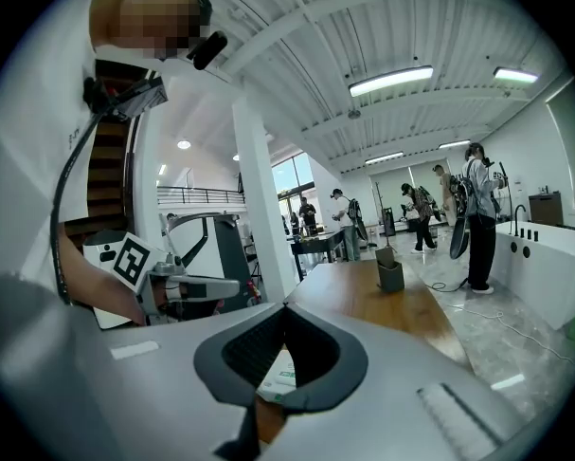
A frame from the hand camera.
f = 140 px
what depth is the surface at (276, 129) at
Approximately 196.5cm.
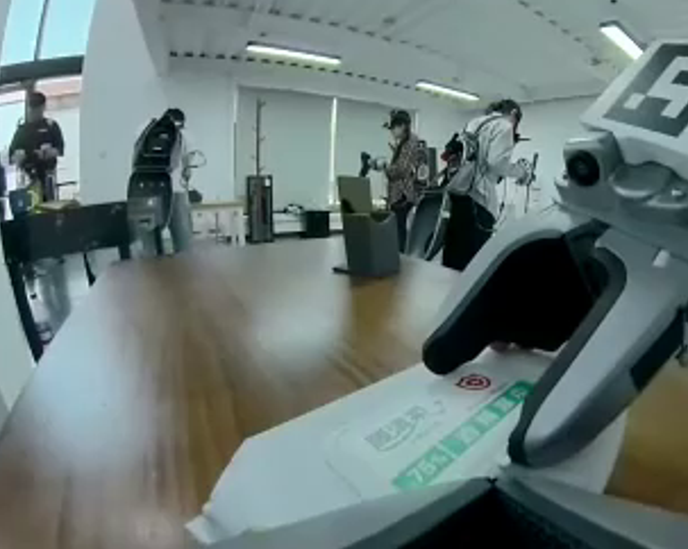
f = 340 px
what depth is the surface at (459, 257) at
Approximately 201.5cm.
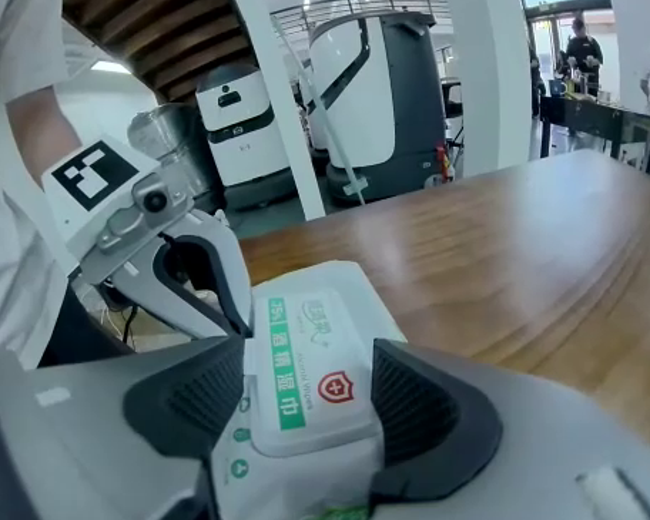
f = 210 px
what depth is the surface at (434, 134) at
Approximately 100.2cm.
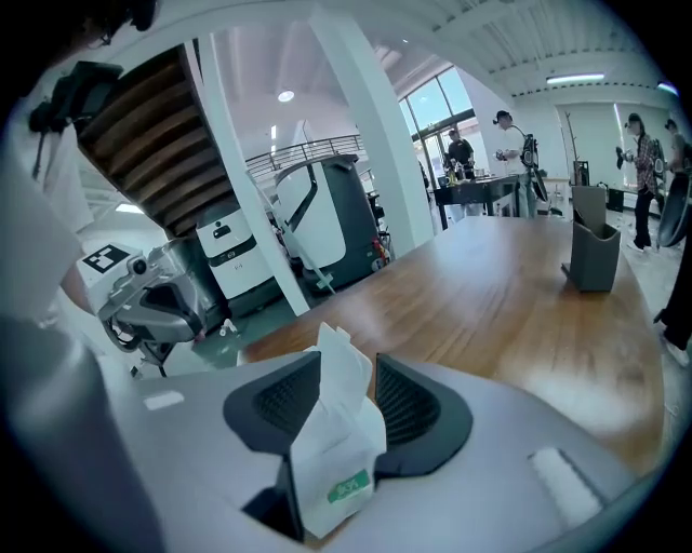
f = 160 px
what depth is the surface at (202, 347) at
Approximately 122.1cm.
